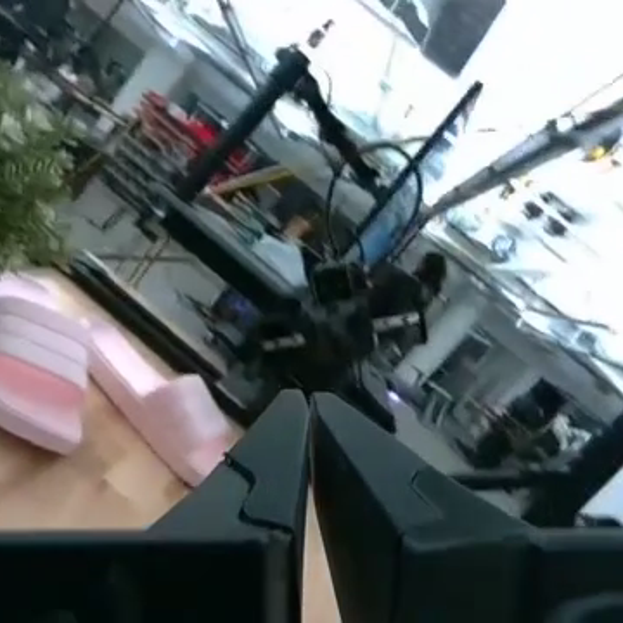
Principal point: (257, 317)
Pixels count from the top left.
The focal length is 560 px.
### How far is the pink slide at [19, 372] from the closed-fingertip point along each camera axis (x right, y up, z backward)? Report x, y, z in cm, measured from the fingertips.
(-19.2, -2.4, -31.9)

